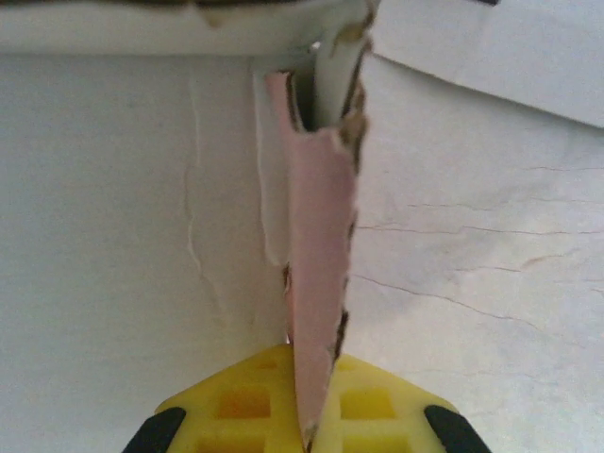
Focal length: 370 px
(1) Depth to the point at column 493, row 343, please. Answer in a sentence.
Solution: The point at column 493, row 343 appears at a camera distance of 15.6 cm.
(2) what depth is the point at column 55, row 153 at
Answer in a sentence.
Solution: In camera coordinates, the point at column 55, row 153 has a depth of 11.6 cm.
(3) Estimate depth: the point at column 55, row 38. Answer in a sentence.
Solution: The point at column 55, row 38 appears at a camera distance of 10.8 cm.
